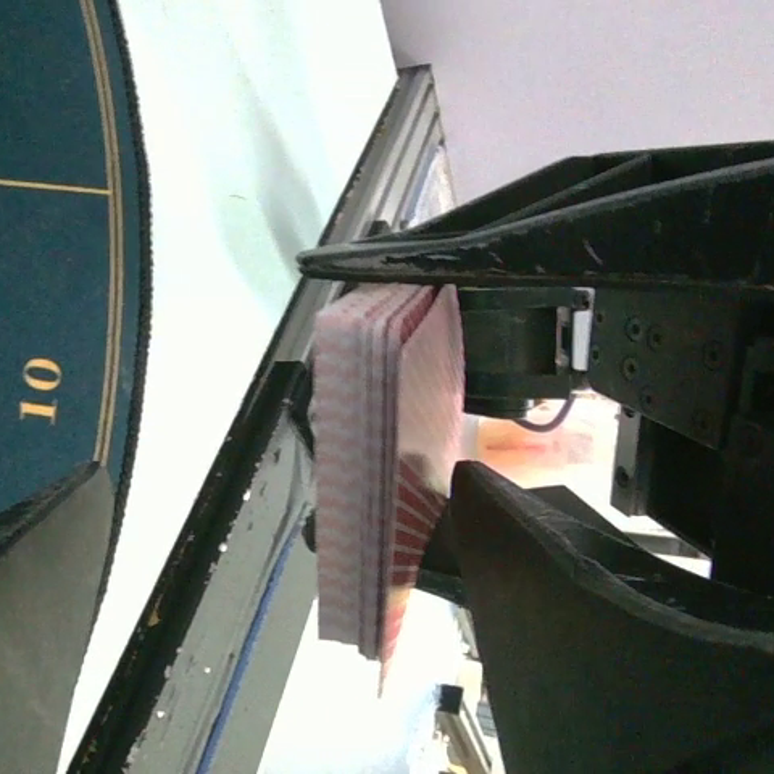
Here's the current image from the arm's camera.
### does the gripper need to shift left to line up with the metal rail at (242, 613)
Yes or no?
yes

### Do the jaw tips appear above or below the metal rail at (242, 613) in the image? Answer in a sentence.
The jaw tips appear above the metal rail at (242, 613) in the image.

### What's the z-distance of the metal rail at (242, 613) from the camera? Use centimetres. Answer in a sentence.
That's 38.1 cm.

